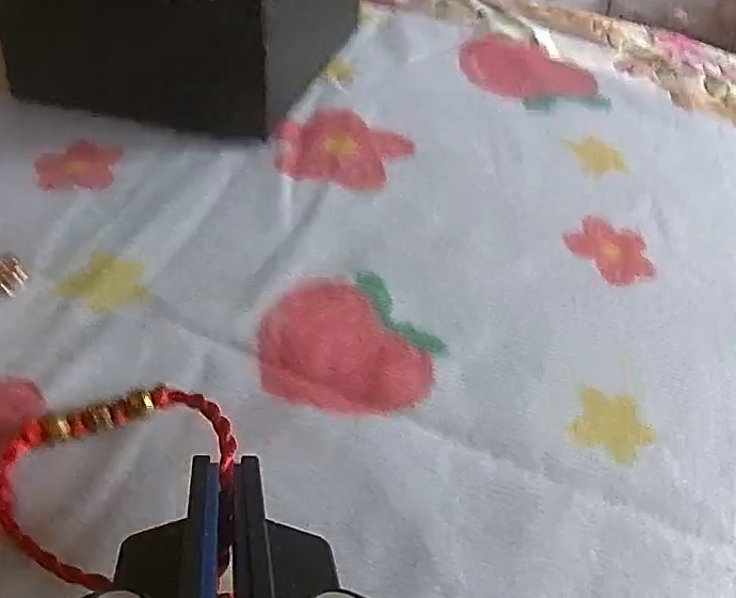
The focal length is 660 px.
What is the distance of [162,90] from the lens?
0.230 m

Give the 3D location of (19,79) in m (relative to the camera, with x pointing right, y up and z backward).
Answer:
(-0.145, 0.097, -0.243)

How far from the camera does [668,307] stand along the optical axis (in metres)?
0.208

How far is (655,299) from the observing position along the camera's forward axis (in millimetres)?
211

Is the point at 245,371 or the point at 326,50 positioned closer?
the point at 245,371

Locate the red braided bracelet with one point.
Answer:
(58, 451)

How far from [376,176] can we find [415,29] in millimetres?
155

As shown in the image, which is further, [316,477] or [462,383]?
[462,383]

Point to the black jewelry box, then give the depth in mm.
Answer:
(180, 24), 208 mm

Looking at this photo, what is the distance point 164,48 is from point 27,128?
2.78 inches

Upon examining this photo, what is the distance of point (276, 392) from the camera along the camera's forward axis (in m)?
0.162

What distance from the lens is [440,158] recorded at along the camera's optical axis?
0.819ft

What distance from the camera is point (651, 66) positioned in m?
1.072

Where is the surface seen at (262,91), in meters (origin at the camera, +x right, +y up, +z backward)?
(-0.035, 0.073, -0.220)

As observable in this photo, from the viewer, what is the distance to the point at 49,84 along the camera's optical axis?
24.1cm

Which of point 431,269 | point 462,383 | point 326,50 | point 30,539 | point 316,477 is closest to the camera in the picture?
point 30,539

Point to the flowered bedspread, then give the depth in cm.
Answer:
[495, 237], 21.9 cm

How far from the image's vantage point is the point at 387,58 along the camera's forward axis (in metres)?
0.311

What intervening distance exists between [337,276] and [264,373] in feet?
0.140

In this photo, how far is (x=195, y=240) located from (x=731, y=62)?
128.9cm
